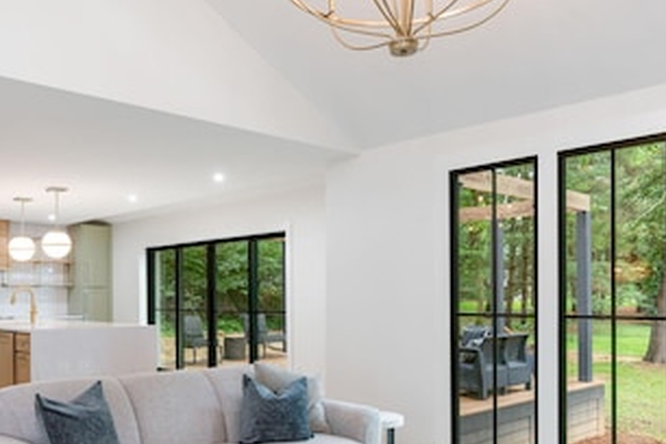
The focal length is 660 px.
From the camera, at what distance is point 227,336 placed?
8.21 meters

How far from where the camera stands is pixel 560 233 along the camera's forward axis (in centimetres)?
455

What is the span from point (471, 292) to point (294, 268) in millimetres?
2636

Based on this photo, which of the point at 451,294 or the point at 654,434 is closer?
the point at 654,434

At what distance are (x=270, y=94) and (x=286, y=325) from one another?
3.14m

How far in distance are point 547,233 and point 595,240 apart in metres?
0.29

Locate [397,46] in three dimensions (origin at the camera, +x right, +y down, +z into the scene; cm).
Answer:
(21, -59, 234)

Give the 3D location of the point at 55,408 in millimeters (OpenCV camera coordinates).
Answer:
(-1365, 914, 3090)

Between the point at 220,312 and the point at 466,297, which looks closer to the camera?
the point at 466,297

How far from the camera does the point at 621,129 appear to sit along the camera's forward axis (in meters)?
4.32

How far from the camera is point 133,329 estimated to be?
6.18 metres

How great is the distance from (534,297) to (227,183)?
11.7ft

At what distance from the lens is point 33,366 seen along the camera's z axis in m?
5.60

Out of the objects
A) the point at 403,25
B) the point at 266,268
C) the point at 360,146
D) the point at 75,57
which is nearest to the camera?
the point at 403,25

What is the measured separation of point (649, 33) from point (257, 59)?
2.47 metres

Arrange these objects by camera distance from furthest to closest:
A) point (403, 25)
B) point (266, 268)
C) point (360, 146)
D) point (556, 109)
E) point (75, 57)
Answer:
point (266, 268)
point (360, 146)
point (556, 109)
point (75, 57)
point (403, 25)

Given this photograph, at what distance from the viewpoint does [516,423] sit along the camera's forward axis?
15.5ft

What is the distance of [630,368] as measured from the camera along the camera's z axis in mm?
4235

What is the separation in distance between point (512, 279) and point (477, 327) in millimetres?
451

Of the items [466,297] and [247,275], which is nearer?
[466,297]

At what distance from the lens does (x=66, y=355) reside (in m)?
5.81

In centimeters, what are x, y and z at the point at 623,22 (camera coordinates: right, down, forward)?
(155, -106, 383)

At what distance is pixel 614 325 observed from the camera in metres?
4.31
